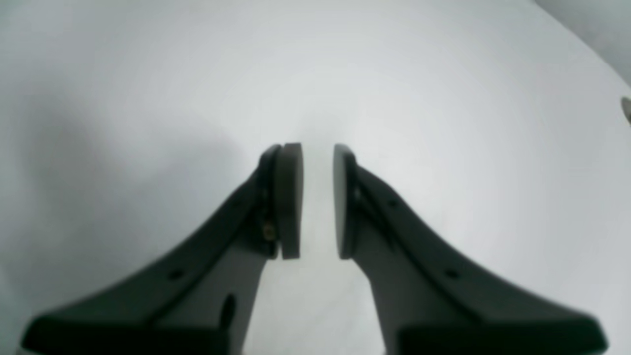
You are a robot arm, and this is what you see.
Query: What's the camera's distance to the point at (117, 148)? In cm, please. Tell me briefly.
Result: The camera sees the point at (117, 148) at a depth of 17.7 cm.
Query: What's the camera's distance to the point at (270, 77)? In cm, please. Tell me briefly.
Result: The camera sees the point at (270, 77) at a depth of 22.5 cm.
Query: What's the camera's distance to the point at (613, 301)? In cm, please. Tell me briefly.
Result: The camera sees the point at (613, 301) at a depth of 23.8 cm.
Query: What's the camera's distance to the point at (154, 283)? In cm, please. Tell me briefly.
Result: The camera sees the point at (154, 283) at a depth of 5.3 cm.
